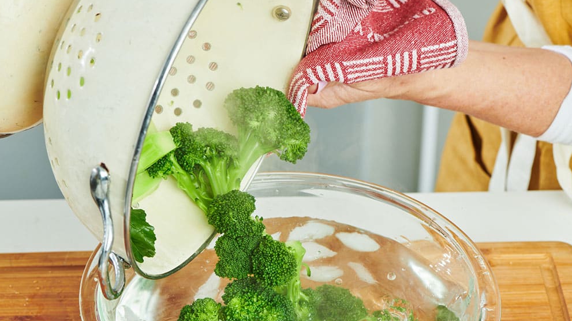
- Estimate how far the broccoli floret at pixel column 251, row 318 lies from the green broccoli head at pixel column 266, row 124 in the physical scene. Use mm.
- 134 mm
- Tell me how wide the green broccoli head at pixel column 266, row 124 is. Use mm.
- 64 mm
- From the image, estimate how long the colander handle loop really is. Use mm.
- 75 mm
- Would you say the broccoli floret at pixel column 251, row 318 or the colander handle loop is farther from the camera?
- The broccoli floret
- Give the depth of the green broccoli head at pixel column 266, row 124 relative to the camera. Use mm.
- 696 mm
